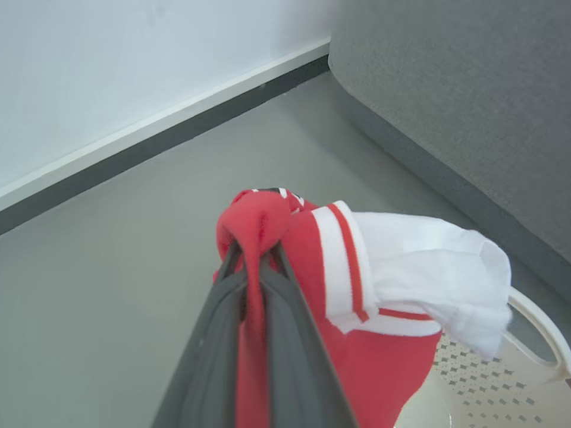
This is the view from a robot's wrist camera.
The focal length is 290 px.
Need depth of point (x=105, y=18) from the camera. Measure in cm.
About 30.1 centimetres.
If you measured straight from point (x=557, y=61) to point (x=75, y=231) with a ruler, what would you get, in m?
About 0.554 metres.
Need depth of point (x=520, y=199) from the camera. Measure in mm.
About 309 millimetres.
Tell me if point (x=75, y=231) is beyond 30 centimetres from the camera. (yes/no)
Yes.
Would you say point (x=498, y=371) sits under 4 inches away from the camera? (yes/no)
No.
